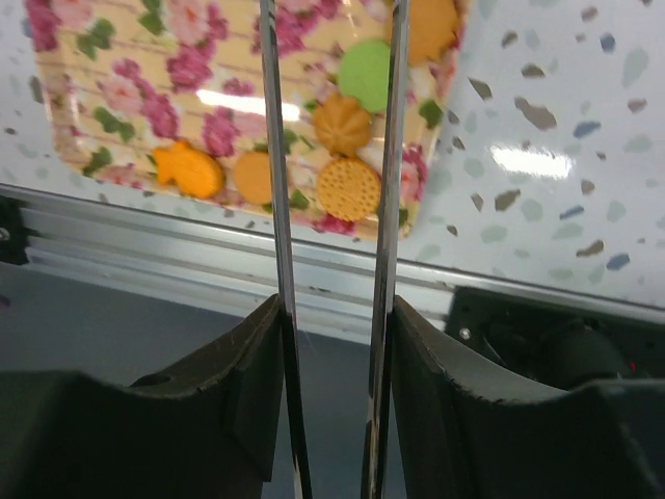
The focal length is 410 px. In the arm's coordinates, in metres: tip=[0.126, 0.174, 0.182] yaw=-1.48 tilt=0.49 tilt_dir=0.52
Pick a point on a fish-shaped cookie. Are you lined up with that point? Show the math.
Fish-shaped cookie: pixel (183, 165)
Where the gripper would land: (384, 197)
Error right in the image ≈ -0.155 m
Error up in the image ≈ 0.011 m
Image right, in the arm's axes = (cos(yaw), sin(yaw)) = (cos(-1.48), sin(-1.48)) = (0.091, -0.996)
Image up, in the arm's axes = (-sin(yaw), cos(yaw)) = (0.996, 0.091)
Move = error right * image right + error up * image up = -0.155 * (0.091, -0.996) + 0.011 * (0.996, 0.091) = (-0.003, 0.155) m
Target = tip + move = (0.126, 0.174) + (-0.003, 0.155) = (0.123, 0.329) m
Length of the move = sqrt((-0.003)^2 + 0.155^2) = 0.155 m
Lined up (within 0.02 m)? 0.155 >= 0.02, so no
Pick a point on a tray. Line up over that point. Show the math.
Tray: pixel (141, 75)
Where the gripper would land: (384, 197)
Error right in the image ≈ -0.186 m
Error up in the image ≈ 0.074 m
Image right, in the arm's axes = (cos(yaw), sin(yaw)) = (cos(-1.48), sin(-1.48)) = (0.091, -0.996)
Image up, in the arm's axes = (-sin(yaw), cos(yaw)) = (0.996, 0.091)
Move = error right * image right + error up * image up = -0.186 * (0.091, -0.996) + 0.074 * (0.996, 0.091) = (0.057, 0.192) m
Target = tip + move = (0.126, 0.174) + (0.057, 0.192) = (0.183, 0.366) m
Length of the move = sqrt(0.057^2 + 0.192^2) = 0.200 m
Lined up to begin with (within 0.02 m)? 0.200 >= 0.02, so no
